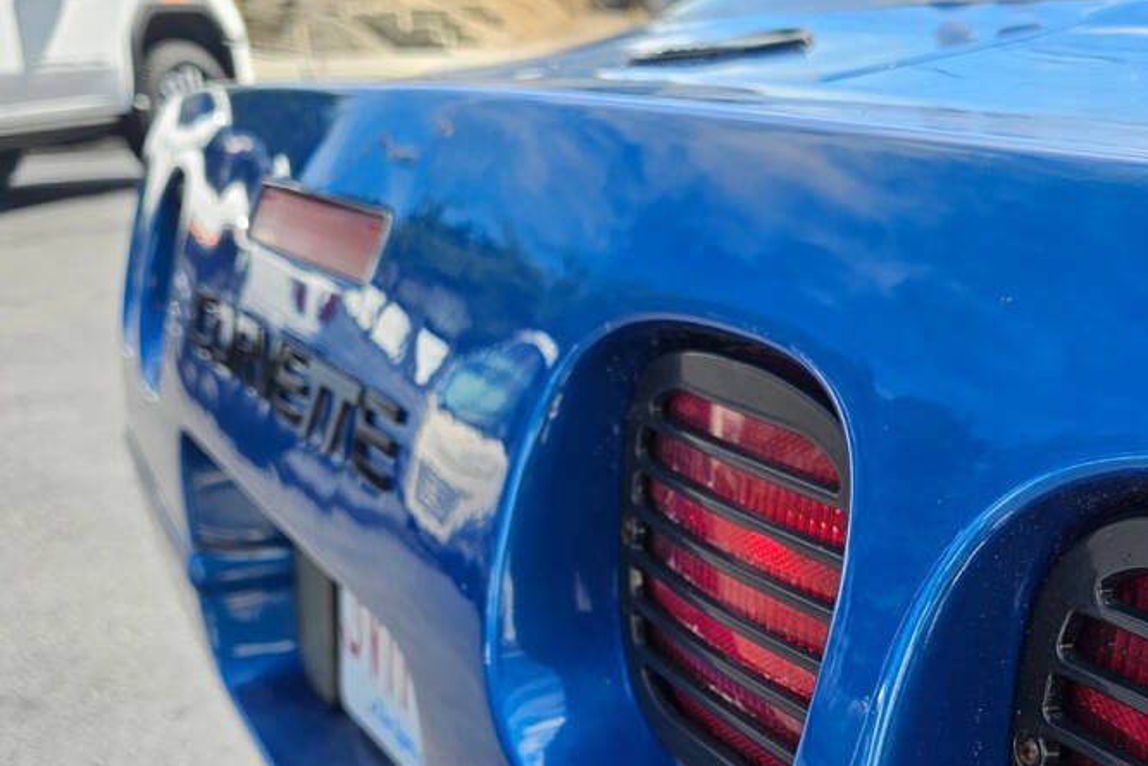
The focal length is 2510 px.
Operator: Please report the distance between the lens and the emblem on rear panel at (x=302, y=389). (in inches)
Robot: About 63.8 inches from the camera.
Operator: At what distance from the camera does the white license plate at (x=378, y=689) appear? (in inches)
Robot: Close to 70.6 inches.
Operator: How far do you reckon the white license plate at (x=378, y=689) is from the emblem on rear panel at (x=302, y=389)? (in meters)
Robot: Looks like 0.260 meters.
